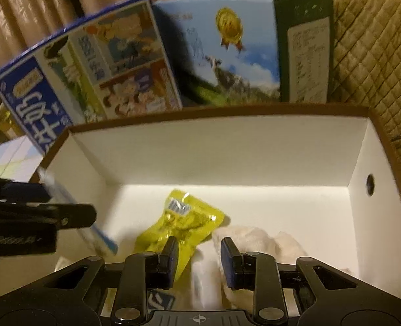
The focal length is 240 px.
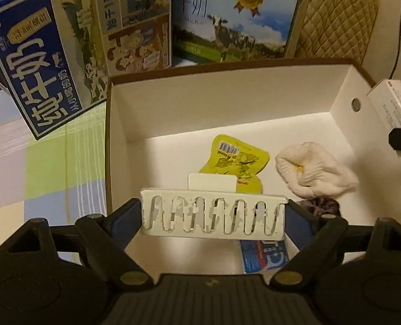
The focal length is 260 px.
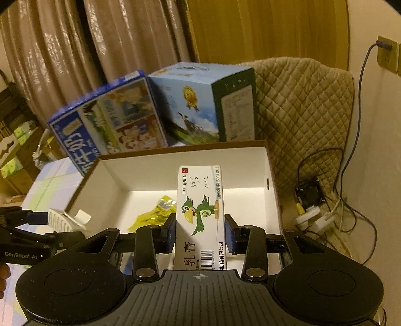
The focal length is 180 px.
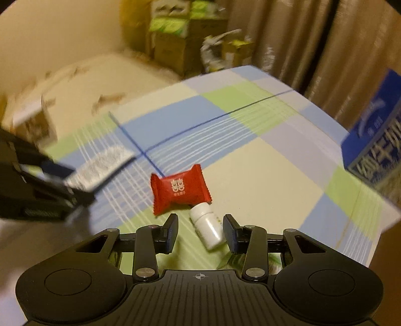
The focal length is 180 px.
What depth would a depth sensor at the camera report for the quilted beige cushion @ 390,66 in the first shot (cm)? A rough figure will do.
35
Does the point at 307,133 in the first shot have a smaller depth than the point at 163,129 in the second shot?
yes
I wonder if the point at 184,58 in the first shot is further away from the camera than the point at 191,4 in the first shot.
yes
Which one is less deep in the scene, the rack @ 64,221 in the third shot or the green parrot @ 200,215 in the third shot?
green parrot
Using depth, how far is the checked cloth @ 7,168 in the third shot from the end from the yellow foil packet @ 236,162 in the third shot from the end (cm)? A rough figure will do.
35
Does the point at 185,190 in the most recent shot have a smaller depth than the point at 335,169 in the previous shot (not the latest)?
yes
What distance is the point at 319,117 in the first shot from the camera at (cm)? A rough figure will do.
20
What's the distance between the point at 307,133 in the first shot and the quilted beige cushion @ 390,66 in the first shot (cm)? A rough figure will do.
35
